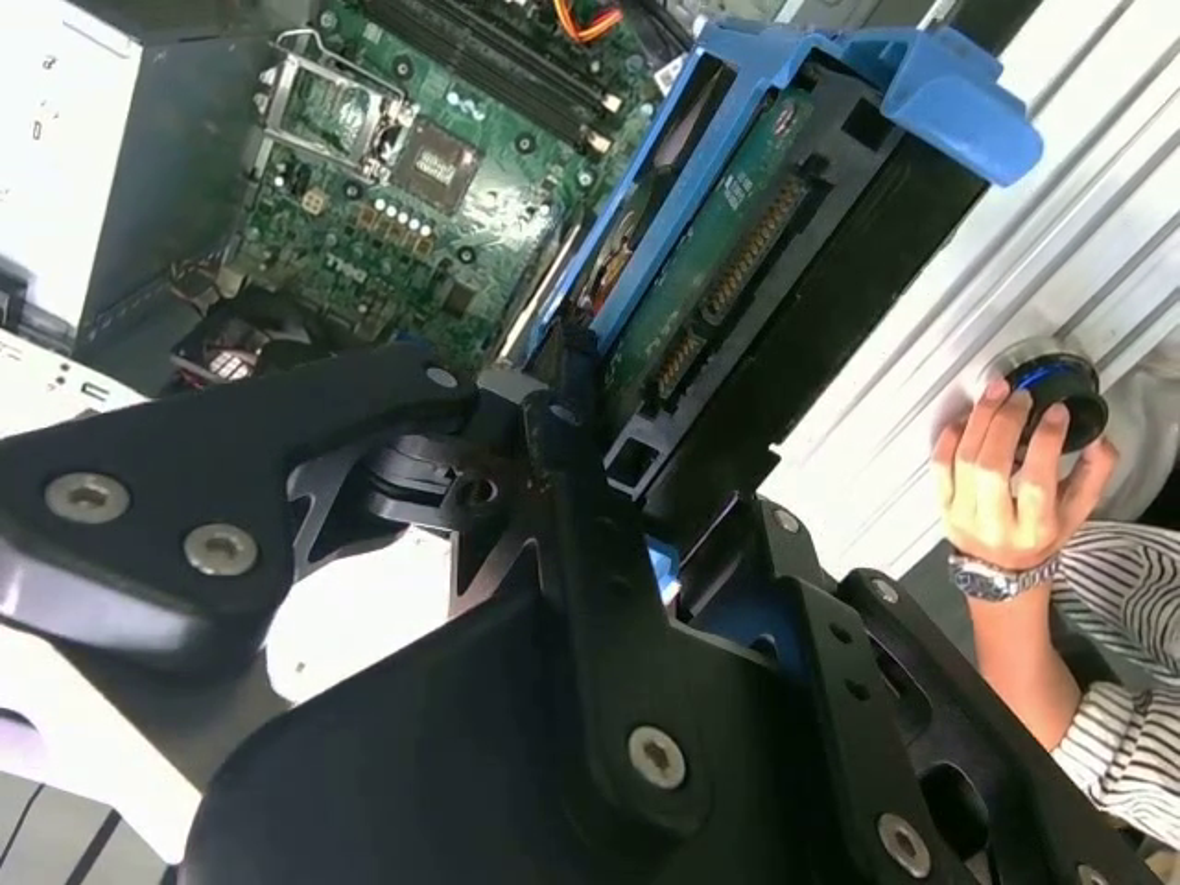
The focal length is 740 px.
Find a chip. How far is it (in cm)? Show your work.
Location: (436, 170)
Edge pixels: (403, 149), (469, 183)
Apparent size = sqrt((469 - 403)^2 + (183 - 149)^2) = 74 px
True size: about 4.0 cm
Distance = focal length * true size / apparent size = 740 * 4.0 / 74 = 40.0 cm
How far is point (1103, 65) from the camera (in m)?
0.392
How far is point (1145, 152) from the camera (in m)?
0.413
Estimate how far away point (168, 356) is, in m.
0.353
